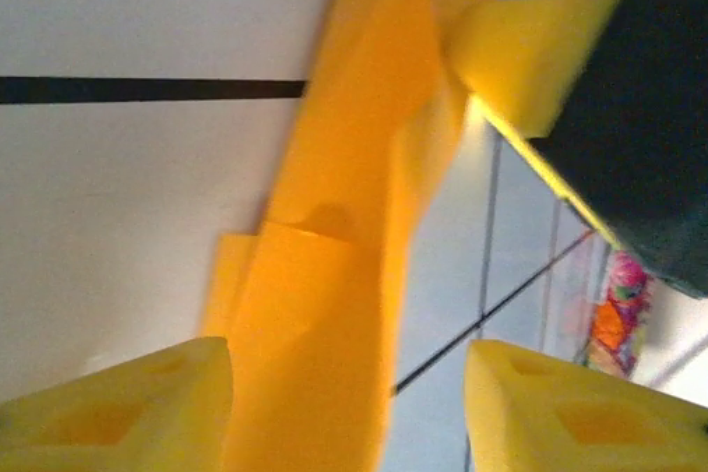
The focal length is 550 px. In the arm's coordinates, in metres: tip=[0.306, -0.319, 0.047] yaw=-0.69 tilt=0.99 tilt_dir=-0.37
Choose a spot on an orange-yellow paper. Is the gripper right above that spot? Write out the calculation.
Orange-yellow paper: pixel (305, 303)
Where the gripper would land: (208, 312)
Error right in the picture ≈ 0.025 m
Error up in the picture ≈ -0.007 m
Picture right, in the arm's axes = (cos(yaw), sin(yaw)) = (cos(-0.69), sin(-0.69)) = (0.771, -0.637)
Picture up, in the arm's axes = (-sin(yaw), cos(yaw)) = (0.637, 0.771)
Move = error right × picture right + error up × picture up = 0.025 × (0.771, -0.637) + (-0.007) × (0.637, 0.771) = (0.015, -0.021) m
New position = tip + move = (0.306, -0.319) + (0.015, -0.021) = (0.321, -0.340) m
Distance to move = √(0.015² + (-0.021)²) = 0.026 m
Lined up (within 0.02 m)? 0.026 ≥ 0.02, so no
